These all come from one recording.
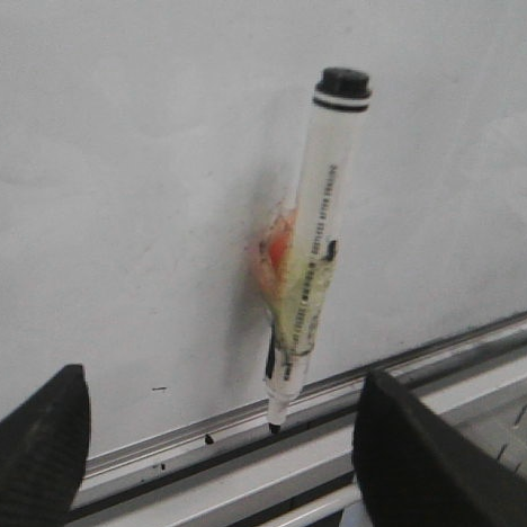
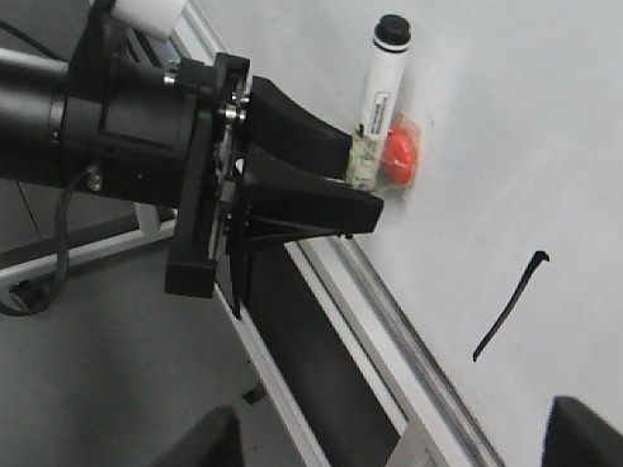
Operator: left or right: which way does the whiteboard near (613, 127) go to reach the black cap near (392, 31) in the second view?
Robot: left
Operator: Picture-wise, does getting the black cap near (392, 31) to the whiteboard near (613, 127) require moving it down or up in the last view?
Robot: down
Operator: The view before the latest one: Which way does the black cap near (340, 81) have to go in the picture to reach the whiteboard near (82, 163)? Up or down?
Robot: down
